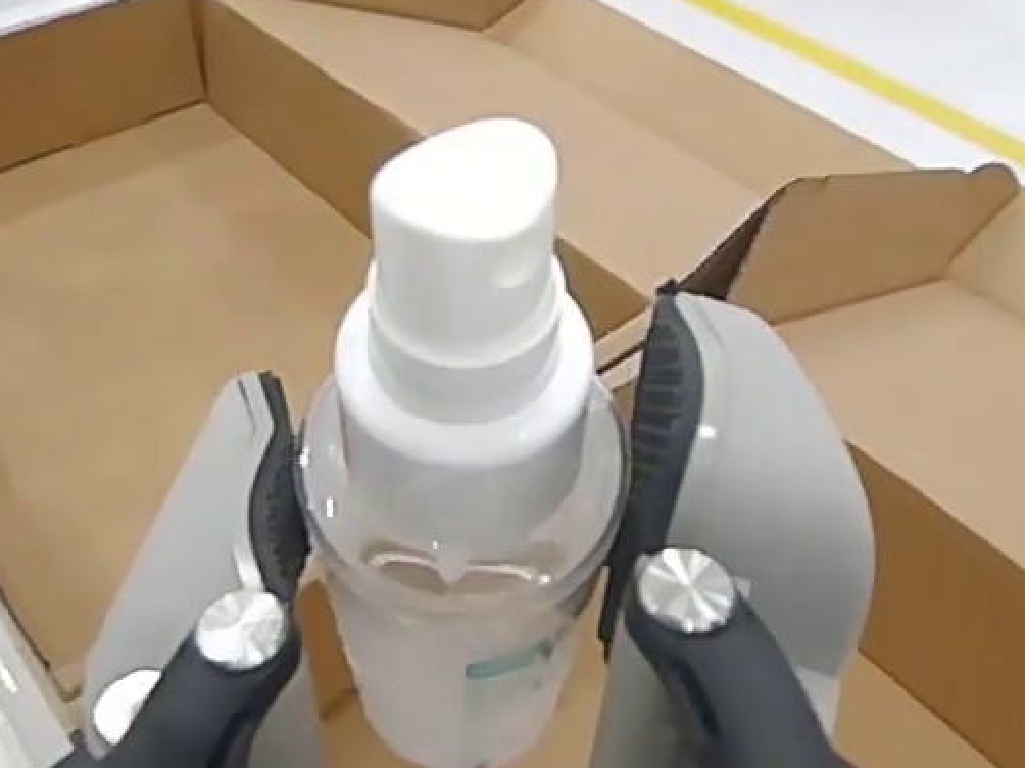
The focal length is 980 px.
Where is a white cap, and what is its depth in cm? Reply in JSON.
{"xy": [462, 354], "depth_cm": 8.9}
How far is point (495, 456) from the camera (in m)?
0.095
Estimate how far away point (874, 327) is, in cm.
35.7
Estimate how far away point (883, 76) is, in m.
1.736
